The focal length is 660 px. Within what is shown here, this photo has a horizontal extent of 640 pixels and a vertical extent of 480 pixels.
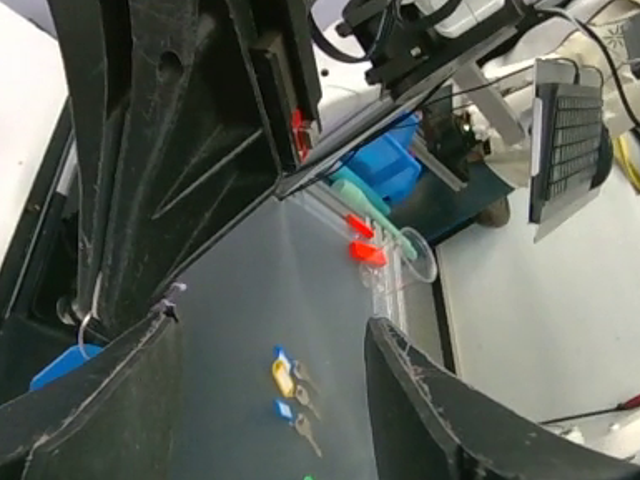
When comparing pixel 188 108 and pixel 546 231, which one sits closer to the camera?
pixel 188 108

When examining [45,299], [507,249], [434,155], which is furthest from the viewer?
[507,249]

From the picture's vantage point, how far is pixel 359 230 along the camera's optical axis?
1.06 metres

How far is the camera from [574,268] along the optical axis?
2518 millimetres

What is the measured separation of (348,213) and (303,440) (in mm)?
425

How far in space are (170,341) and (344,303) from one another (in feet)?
2.68

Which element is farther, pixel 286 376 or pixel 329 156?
pixel 329 156

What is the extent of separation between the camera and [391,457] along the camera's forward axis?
4.12 inches

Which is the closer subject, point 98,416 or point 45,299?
point 98,416

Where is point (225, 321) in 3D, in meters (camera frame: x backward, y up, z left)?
(-0.739, -0.093, 0.108)

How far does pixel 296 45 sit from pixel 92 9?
0.06 m

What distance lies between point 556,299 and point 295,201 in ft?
5.98

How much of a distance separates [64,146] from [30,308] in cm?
19.9

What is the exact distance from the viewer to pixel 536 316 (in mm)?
2536

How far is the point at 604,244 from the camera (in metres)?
2.48

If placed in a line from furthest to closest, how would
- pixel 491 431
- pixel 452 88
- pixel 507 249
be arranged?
pixel 507 249
pixel 452 88
pixel 491 431

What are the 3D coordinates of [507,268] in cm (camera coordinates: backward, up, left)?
(-272.2, -11.7, -77.1)

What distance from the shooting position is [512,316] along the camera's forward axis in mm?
2604

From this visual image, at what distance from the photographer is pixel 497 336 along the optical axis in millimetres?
2613

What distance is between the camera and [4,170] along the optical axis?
0.61m

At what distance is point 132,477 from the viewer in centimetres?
10.4

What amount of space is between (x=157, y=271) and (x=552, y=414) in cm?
236.9

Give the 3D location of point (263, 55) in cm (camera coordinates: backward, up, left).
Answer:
(-19.8, 5.6, 1.7)
